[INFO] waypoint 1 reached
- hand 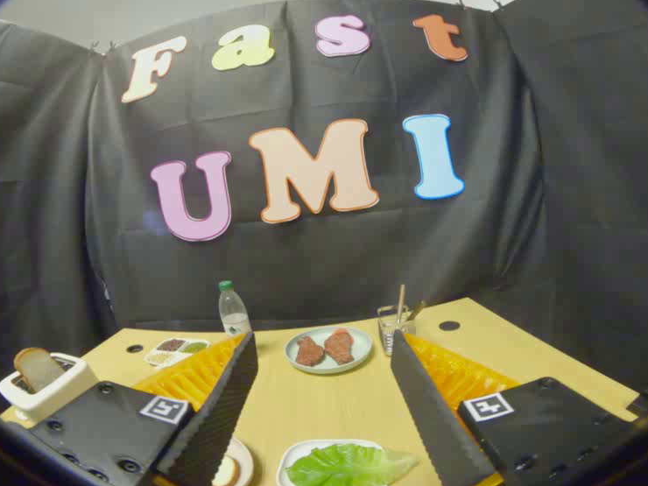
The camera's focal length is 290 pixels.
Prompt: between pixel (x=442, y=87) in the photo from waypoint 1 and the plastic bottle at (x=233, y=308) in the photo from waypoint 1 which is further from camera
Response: pixel (x=442, y=87) in the photo from waypoint 1

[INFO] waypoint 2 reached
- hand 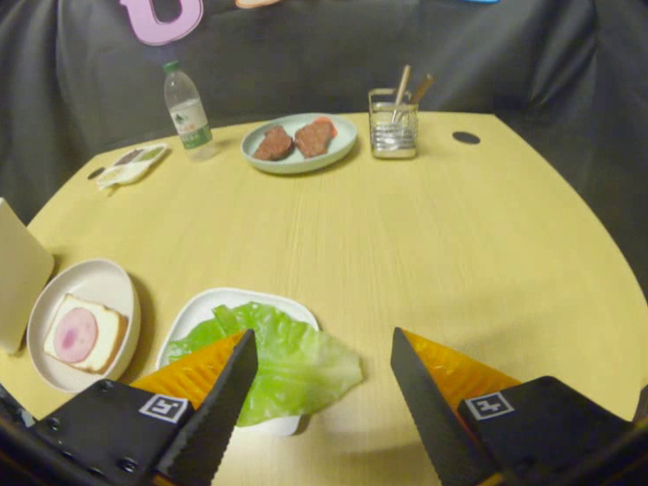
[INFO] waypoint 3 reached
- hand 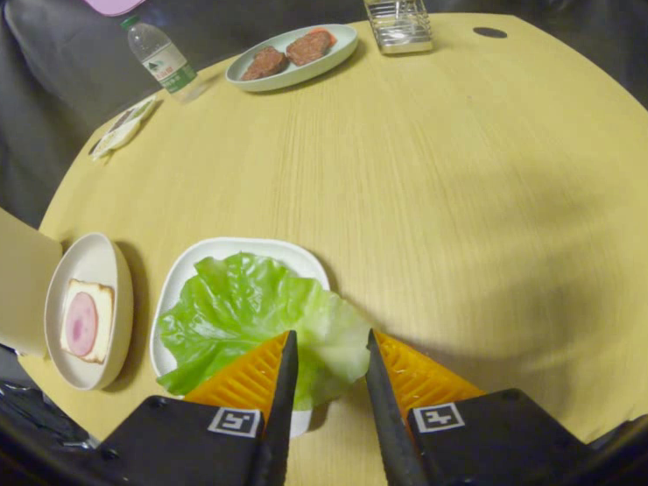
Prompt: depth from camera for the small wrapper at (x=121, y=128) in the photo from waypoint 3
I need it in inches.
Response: approx. 18.1 inches

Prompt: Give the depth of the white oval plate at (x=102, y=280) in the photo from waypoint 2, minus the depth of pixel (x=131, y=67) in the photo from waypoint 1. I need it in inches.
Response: -19.2 inches

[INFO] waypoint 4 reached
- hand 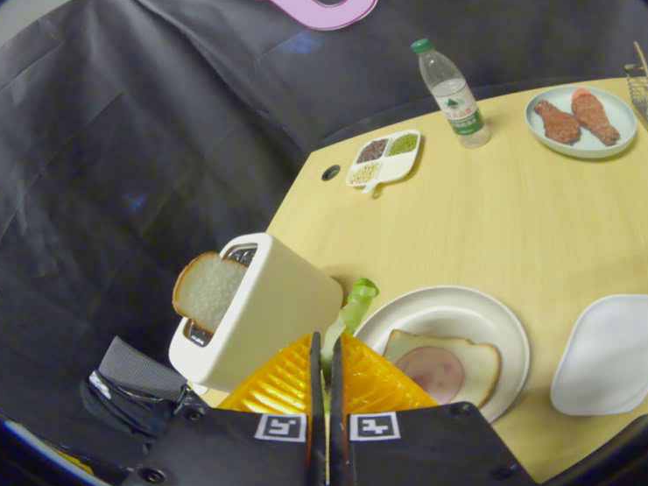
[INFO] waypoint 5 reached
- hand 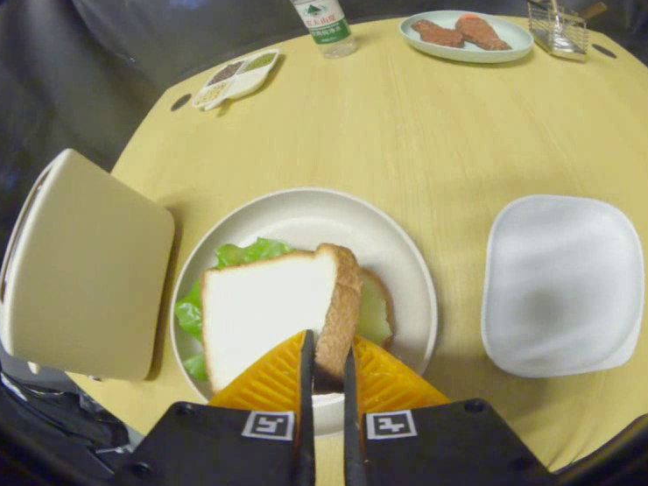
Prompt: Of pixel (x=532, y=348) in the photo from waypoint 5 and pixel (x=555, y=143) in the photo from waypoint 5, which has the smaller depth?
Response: pixel (x=532, y=348) in the photo from waypoint 5

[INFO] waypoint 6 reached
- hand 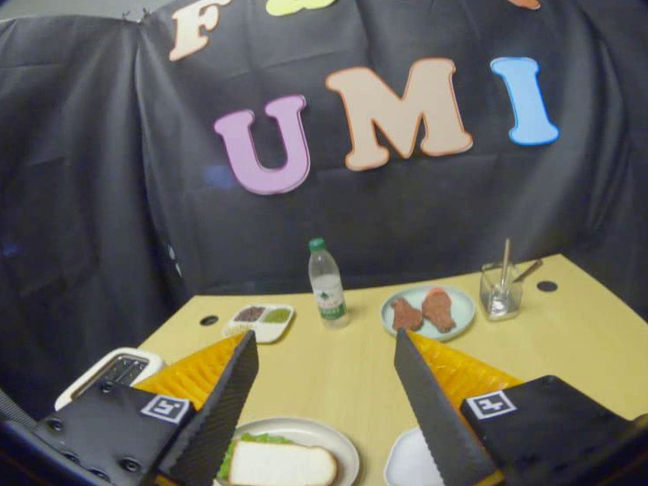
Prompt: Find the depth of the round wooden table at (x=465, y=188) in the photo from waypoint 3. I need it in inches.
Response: approx. 7.5 inches

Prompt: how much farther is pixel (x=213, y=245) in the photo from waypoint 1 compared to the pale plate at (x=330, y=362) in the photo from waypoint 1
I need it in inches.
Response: approx. 11.4 inches

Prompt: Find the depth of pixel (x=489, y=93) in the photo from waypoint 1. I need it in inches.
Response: approx. 30.6 inches

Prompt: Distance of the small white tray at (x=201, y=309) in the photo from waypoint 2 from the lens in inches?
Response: approx. 10.6 inches

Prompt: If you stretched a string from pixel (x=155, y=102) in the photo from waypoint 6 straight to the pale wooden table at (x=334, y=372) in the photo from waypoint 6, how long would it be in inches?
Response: approx. 42.9 inches

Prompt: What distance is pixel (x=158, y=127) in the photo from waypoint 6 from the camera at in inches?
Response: approx. 31.6 inches

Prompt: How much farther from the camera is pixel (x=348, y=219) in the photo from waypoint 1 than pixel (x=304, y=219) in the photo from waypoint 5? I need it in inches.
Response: 25.6 inches

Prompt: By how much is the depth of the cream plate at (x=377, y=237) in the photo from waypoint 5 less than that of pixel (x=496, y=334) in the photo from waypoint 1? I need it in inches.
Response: 15.3 inches

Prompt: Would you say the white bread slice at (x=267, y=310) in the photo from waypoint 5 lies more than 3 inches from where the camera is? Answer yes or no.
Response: yes

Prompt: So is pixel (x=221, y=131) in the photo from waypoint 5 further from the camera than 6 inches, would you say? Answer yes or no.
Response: yes

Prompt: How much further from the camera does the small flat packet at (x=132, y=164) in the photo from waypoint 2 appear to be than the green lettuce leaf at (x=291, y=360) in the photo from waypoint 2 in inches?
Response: approx. 12.6 inches

